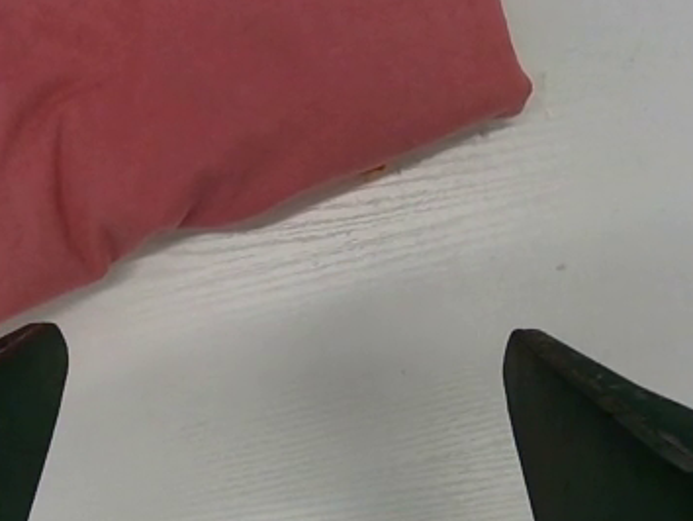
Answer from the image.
**Question:** How much reach is still needed along the approach axis to get level with the red cloth at [26, 24]? Answer in inches. Digits only.
**Answer:** 6.4

**Question:** lateral delta fingertips to the red cloth at [26, 24]
Answer in inches. Digits only. Positive means right.
**Answer:** -4.0

